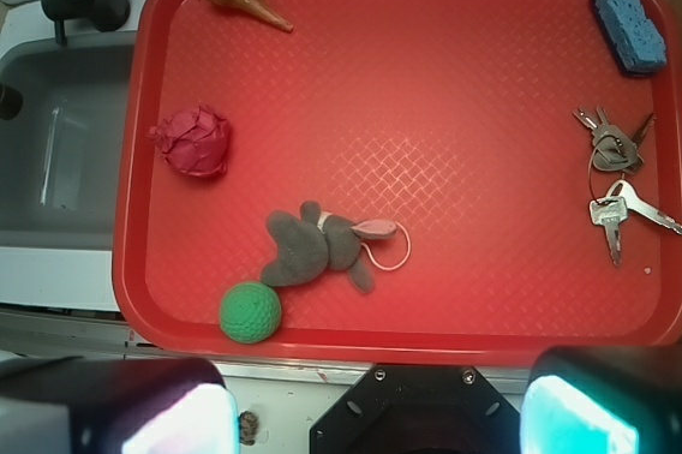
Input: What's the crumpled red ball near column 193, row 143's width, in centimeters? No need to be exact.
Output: About 5 centimeters
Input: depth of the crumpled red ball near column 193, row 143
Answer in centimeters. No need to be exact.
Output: About 27 centimeters
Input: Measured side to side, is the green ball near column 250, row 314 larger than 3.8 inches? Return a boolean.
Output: False
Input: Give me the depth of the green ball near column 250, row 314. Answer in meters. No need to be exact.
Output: About 0.26 meters
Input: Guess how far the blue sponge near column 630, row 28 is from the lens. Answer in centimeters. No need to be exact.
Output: About 28 centimeters
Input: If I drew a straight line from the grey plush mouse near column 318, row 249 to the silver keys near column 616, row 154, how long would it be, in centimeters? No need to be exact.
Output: About 23 centimeters
